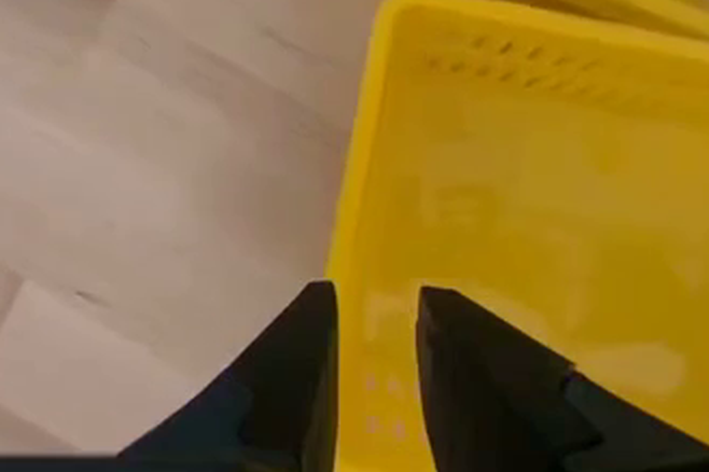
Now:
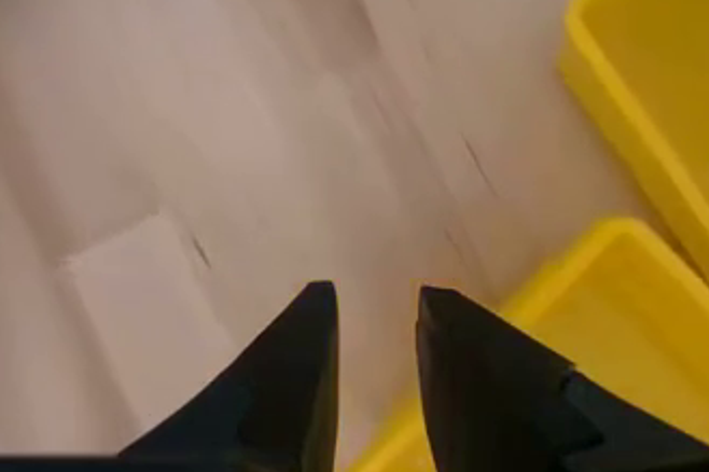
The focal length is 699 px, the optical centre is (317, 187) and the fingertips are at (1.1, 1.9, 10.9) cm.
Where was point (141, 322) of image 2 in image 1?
[77, 394]
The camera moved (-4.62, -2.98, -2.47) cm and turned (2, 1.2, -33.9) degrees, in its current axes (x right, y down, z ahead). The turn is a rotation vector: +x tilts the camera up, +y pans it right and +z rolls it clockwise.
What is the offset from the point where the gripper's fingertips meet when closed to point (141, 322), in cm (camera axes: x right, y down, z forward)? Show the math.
Match in image 1: (77, 394)
Lens distortion: small
Corrected for the turn = (77, 394) rotated by (-2, -1.2, 33.9) degrees = (-24, 244)
Disparity in x = -24 - 141 = -165 px
Pixels from centre = -24 - 317 = -341 px
Depth = (focal length × move right - pixels from centre × move ahead) / disparity = (699 × (-4.62) - (-341) × (-2.47)) / (-165) = (-3229.38 - 842.27) / (-165) = -4071.65 / (-165) = 24.7 cm
Right of the camera = (x - centre x) × depth / focal length = (141 - 317) × 24.7 / 699 = -6.2 cm
Down from the camera = (y - centre y) × depth / focal length = (322 - 187) × 24.7 / 699 = 4.8 cm
Offset = (right, down, depth) - fingertips = (-6.2, 4.8, 24.7) - (1.1, 1.9, 10.9) = (-7.3, 2.9, 13.8) cm
If I closed now, would that point be between the fingertips? no
